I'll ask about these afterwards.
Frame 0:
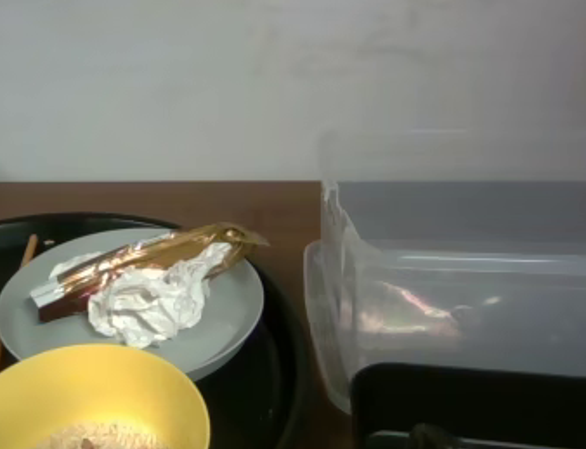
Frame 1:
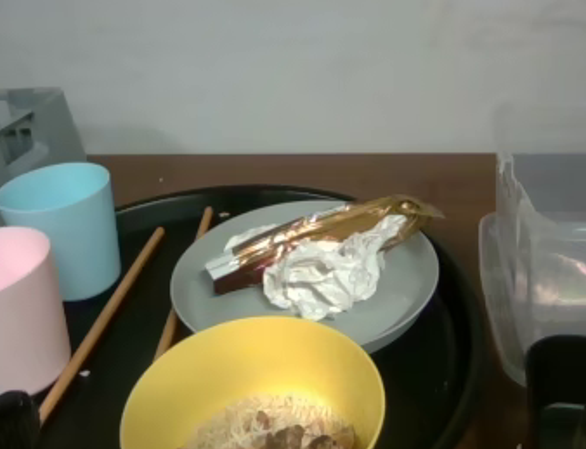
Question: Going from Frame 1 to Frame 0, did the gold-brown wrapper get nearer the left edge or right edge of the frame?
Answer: left edge

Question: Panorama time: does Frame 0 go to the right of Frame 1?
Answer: yes

